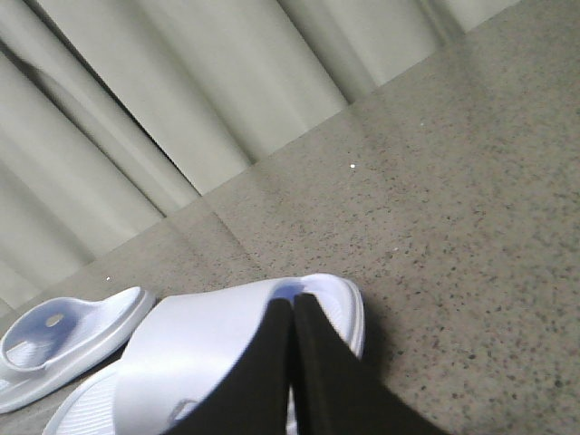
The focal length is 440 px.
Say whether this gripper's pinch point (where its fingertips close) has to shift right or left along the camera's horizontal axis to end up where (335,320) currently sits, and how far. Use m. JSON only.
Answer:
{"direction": "right", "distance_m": 0.021}

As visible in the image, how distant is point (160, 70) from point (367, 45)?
280 mm

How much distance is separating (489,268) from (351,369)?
0.17 m

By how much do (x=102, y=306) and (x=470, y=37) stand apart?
20.15 inches

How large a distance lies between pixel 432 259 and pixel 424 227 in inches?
1.34

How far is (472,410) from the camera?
6.69 inches

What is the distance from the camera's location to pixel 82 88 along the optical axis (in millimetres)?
622

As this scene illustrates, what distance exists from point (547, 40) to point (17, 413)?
595mm

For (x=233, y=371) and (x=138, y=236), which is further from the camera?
(x=138, y=236)

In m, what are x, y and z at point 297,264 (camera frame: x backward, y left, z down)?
(-0.339, -0.003, 0.043)

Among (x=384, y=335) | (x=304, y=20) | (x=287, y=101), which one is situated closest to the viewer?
(x=384, y=335)

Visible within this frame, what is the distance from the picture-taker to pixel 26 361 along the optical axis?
42.5 centimetres

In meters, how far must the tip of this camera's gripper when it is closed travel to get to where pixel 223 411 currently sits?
0.05

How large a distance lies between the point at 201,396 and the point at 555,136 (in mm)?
254

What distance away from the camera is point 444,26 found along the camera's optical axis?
22.41 inches

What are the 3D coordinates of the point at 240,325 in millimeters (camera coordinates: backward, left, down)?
(-227, 27, 60)

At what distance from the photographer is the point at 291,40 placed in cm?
58.3

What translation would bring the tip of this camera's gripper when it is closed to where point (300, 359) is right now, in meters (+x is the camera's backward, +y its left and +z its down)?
(0.030, -0.001, -0.002)

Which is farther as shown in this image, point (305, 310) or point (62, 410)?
point (62, 410)

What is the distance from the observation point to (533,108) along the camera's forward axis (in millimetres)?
321

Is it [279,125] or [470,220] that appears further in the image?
[279,125]

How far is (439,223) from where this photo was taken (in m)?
0.28

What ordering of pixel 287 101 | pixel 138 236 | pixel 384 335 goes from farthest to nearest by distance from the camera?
pixel 138 236
pixel 287 101
pixel 384 335

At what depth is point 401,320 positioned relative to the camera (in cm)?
22.9

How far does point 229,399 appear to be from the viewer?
7.0cm

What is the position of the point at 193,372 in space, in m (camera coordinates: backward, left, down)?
(-0.215, 0.048, 0.079)

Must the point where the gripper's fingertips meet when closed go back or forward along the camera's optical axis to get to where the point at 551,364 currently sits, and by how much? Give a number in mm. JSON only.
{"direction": "forward", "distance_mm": 49}
